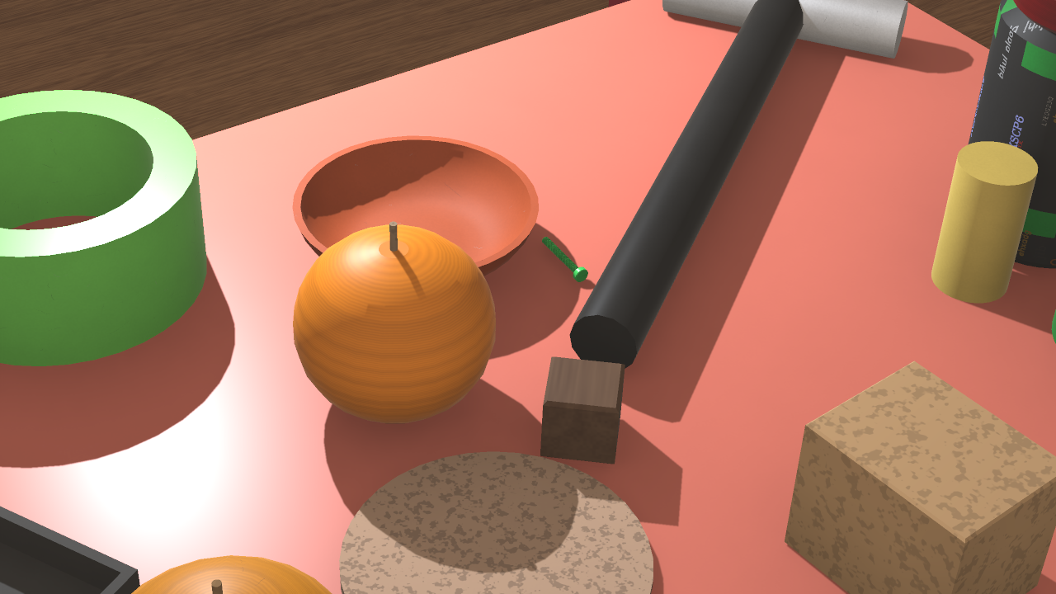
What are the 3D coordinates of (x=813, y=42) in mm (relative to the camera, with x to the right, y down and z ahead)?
(133, -119, 810)

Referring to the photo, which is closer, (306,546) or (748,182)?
(306,546)

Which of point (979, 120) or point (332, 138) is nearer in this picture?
point (979, 120)

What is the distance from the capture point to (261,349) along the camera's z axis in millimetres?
621

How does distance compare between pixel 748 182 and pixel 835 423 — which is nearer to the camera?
pixel 835 423

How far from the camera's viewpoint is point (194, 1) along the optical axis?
98.63 inches

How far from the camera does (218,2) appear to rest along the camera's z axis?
8.215 feet

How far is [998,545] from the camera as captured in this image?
1.654 feet

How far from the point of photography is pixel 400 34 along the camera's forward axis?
2451 mm

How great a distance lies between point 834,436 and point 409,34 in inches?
78.49

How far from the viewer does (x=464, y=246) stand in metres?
0.668

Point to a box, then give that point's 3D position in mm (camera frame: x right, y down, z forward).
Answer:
[921,493], at (114, 57, 500)

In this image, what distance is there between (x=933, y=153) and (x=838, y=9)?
9.2cm

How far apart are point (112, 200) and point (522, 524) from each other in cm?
22.9

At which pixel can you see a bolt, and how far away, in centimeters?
(577,271), 65.6 centimeters

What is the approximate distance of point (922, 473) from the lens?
507 millimetres

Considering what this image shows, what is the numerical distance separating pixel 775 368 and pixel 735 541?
89mm

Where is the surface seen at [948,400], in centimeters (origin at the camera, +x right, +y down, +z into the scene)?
(12.9, 3.2, 53.3)

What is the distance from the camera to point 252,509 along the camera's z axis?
558 millimetres
